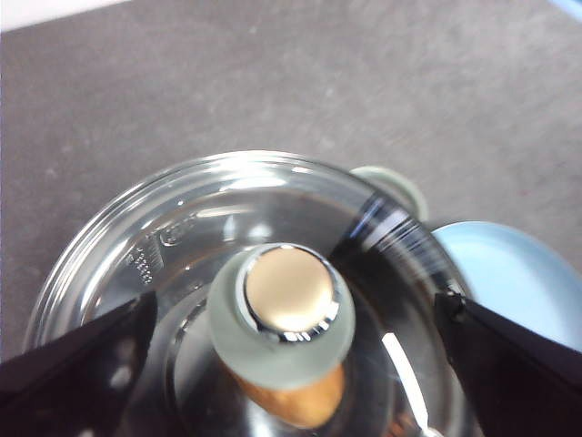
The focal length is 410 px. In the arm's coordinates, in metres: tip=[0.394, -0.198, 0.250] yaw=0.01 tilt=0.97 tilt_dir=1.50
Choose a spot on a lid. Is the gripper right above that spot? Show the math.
Lid: pixel (165, 238)
Going straight down, the gripper lands at: (280, 361)
Error right in the image ≈ -0.073 m
Error up in the image ≈ 0.089 m
Image right, in the arm's axes = (cos(yaw), sin(yaw)) = (cos(0.01), sin(0.01)) = (1.000, 0.010)
Image up, in the arm's axes = (-sin(yaw), cos(yaw)) = (-0.010, 1.000)
Move = error right × image right + error up × image up = -0.073 × (1.000, 0.010) + 0.089 × (-0.010, 1.000) = (-0.074, 0.088) m
New position = tip + move = (0.394, -0.198) + (-0.074, 0.088) = (0.320, -0.110) m
Distance to move = √((-0.074)² + 0.088²) = 0.115 m
Lined up (within 0.02 m)? 0.115 ≥ 0.02, so no
